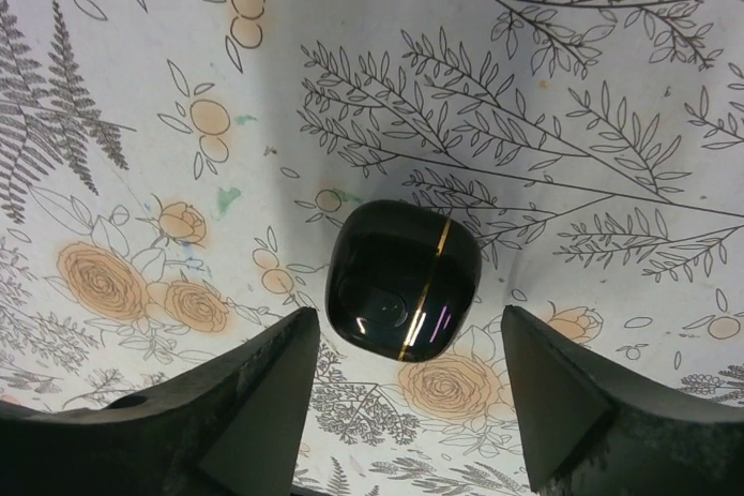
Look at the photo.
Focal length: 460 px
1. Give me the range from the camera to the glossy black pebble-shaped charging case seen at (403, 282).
about 5.0 in
